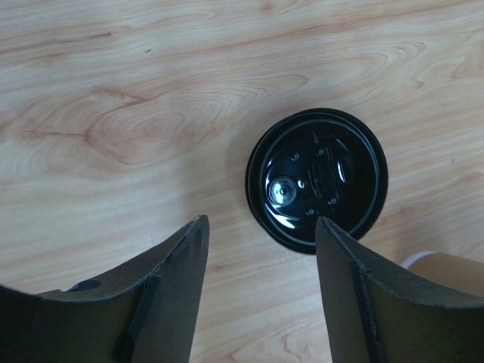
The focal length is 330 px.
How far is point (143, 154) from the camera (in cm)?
21.3
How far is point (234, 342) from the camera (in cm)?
23.6
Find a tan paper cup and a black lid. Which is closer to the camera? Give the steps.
Tan paper cup: pixel (479, 279), depth ≈ 18.7 cm
Black lid: pixel (316, 172), depth ≈ 21.8 cm
Depths: 18.7 < 21.8
Closer: tan paper cup
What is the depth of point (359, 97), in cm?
23.5
